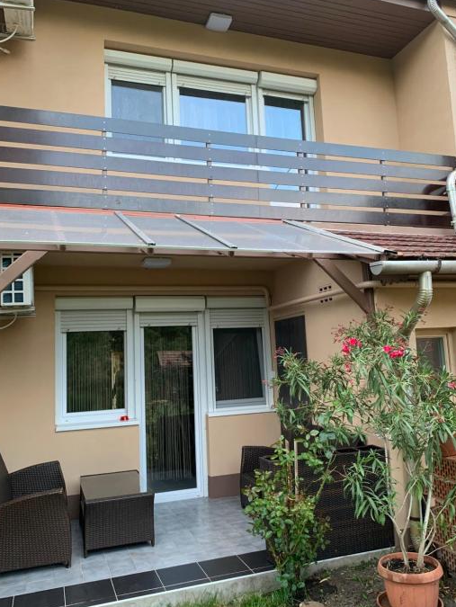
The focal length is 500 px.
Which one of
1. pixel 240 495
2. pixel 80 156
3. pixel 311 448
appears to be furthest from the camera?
pixel 240 495

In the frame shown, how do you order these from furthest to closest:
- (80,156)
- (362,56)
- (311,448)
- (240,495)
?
(362,56) → (240,495) → (80,156) → (311,448)

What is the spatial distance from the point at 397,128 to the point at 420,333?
488cm

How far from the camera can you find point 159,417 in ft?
27.4

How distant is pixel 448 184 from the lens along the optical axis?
839cm

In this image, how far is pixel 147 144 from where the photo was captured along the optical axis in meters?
7.21

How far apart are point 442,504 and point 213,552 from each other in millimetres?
2715

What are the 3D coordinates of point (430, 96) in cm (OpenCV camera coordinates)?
(367, -376, 891)

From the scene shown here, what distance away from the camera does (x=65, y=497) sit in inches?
230

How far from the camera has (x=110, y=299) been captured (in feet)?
26.8

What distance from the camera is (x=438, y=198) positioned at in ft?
27.7

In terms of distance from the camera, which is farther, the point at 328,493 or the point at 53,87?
the point at 53,87

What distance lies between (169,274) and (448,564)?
5.67m

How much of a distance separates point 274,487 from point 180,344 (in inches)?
151

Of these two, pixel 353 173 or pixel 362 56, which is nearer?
pixel 353 173

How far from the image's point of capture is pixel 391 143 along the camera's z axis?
31.8ft

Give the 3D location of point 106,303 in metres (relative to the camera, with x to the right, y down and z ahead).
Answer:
(-1.97, 0.00, 8.15)

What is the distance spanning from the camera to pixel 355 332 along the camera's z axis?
17.2 feet

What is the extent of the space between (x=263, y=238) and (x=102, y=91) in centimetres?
419

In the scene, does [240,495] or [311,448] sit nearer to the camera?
[311,448]

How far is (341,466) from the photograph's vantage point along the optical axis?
5986mm

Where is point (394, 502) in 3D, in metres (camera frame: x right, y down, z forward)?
(1.59, 1.90, 4.78)

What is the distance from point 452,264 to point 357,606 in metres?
3.89
